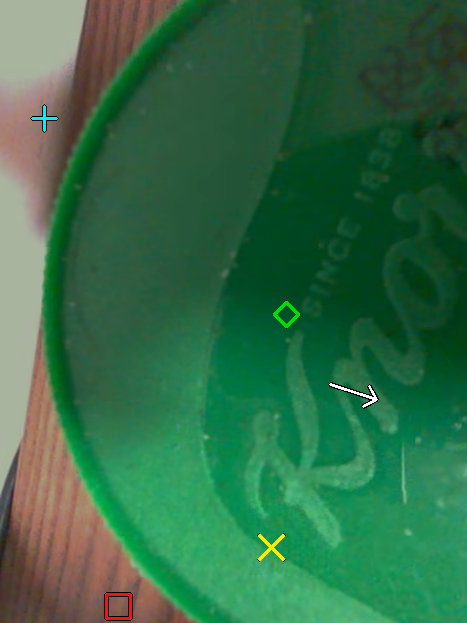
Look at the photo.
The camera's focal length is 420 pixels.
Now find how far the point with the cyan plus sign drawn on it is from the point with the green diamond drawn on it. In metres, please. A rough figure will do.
0.13 metres
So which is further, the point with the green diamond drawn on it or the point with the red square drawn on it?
the point with the red square drawn on it
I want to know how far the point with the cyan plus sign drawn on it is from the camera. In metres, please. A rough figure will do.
0.13 metres
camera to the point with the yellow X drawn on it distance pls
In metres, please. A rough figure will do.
0.04 metres
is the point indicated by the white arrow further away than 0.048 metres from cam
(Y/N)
N
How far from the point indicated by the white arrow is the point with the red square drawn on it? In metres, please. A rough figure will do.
0.14 metres
